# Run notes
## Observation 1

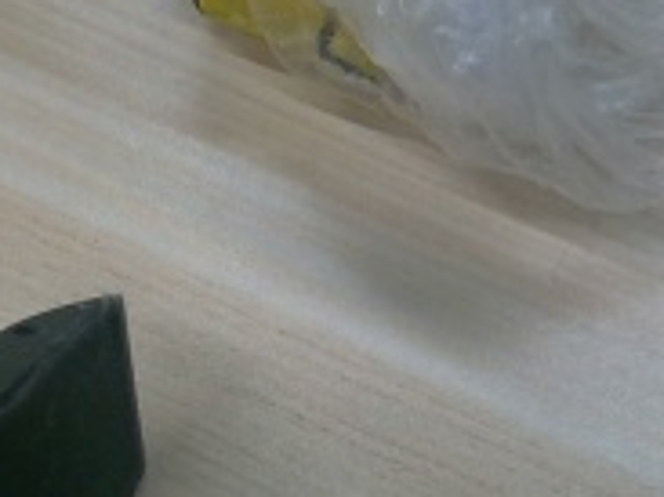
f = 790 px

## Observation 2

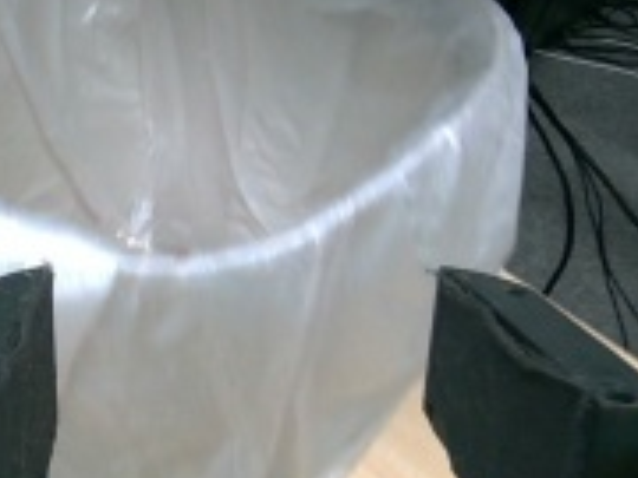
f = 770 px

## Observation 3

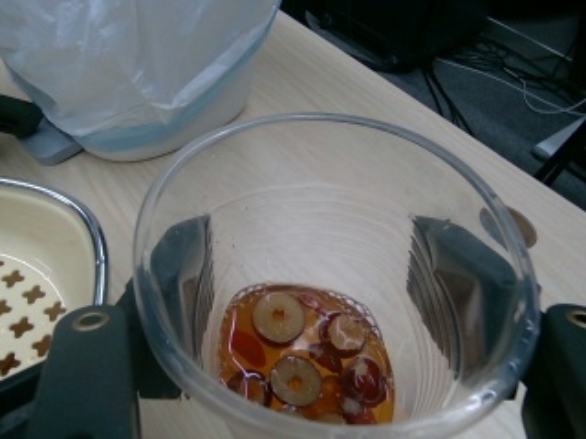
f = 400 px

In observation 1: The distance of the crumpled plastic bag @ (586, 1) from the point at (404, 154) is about 4cm.
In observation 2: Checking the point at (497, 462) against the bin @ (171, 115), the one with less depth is the point at (497, 462).
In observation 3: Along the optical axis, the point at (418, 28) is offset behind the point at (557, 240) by 118cm.
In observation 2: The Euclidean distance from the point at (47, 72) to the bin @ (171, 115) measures 7cm.
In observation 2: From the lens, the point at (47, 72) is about 32cm away.
